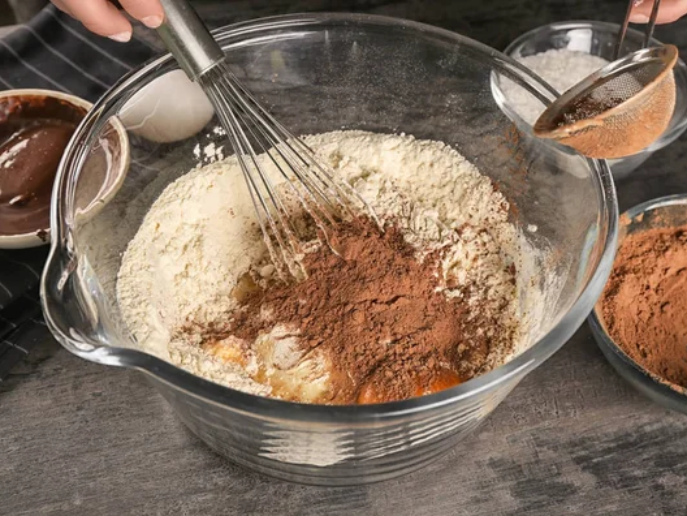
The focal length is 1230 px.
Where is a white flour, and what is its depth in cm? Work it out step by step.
Position in the image: (230, 241)
Edge pixels: (117, 284), (504, 198)
Size in the image = sqrt((504 - 117)^2 + (284 - 198)^2) = 396 px
Physical size: about 19.1 cm
Depth = focal length * physical size / size in the image = 1230 * 19.1 / 396 = 59.3 cm
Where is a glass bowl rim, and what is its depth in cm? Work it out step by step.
Position in the image: (298, 408)
Edge pixels: (52, 252), (614, 252)
Size in the image = 614 - 52 = 562 px
Physical size: about 22.0 cm
Depth = focal length * physical size / size in the image = 1230 * 22.0 / 562 = 48.1 cm
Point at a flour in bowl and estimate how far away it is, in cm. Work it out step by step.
Position in the image: (238, 272)
Edge pixels: (117, 292), (519, 261)
Size in the image = sqrt((519 - 117)^2 + (292 - 261)^2) = 403 px
Physical size: about 19.0 cm
Depth = focal length * physical size / size in the image = 1230 * 19.0 / 403 = 58.0 cm
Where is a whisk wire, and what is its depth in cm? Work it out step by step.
Position in the image: (280, 168)
Edge pixels: (215, 67), (335, 252)
Size in the image = sqrt((335 - 215)^2 + (252 - 67)^2) = 221 px
Physical size: about 10.6 cm
Depth = focal length * physical size / size in the image = 1230 * 10.6 / 221 = 59.0 cm
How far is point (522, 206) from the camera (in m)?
0.598
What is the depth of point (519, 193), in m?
0.600
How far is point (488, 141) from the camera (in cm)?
61.0
